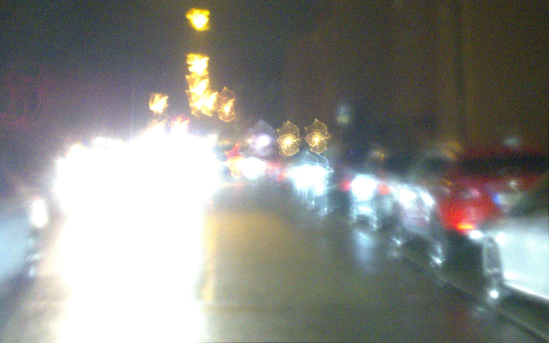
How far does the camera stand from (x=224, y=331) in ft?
27.6

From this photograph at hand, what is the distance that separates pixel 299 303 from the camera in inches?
406

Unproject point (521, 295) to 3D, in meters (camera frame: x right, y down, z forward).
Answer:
(2.34, 1.19, 9.22)

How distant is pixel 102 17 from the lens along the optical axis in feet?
165

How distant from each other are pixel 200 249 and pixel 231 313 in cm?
562

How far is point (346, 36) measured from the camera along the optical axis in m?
79.4

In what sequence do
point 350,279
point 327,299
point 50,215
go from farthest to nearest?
point 350,279 > point 50,215 > point 327,299

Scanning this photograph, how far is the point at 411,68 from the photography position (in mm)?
61846

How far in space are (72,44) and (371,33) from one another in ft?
109

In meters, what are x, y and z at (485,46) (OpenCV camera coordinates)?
(9.09, -5.16, 41.91)

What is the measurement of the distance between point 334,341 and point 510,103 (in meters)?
35.6

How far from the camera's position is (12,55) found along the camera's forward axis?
2003 inches

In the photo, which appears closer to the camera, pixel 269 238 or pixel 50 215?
pixel 50 215

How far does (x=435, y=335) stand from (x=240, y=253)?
6967mm

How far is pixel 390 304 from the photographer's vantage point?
10.2 meters

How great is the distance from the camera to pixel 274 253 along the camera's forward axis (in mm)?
15066

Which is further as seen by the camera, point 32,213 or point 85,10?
point 85,10

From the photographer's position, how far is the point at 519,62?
42.0 m

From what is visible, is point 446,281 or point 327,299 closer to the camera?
point 327,299

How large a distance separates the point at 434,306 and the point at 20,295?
14.1 feet

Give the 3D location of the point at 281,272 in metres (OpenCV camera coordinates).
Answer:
(0.11, 1.35, 12.76)

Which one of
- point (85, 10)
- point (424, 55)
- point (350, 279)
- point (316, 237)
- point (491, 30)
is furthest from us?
point (424, 55)

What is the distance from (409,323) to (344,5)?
7203cm
